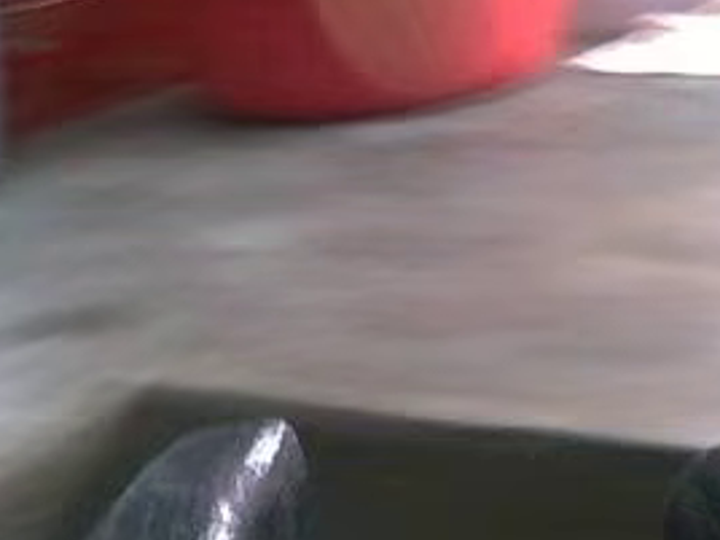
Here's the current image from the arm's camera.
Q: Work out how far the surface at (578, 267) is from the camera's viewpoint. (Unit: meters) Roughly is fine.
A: That's 0.32 meters.
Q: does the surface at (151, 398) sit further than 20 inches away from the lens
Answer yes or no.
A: no
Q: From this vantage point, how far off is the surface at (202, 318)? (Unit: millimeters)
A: It's about 316 millimeters away.
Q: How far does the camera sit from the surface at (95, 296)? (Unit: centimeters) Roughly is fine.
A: Looks like 35 centimeters.
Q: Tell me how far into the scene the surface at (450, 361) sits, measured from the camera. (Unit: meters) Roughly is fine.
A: About 0.27 meters.
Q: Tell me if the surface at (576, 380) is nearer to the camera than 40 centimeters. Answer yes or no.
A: yes
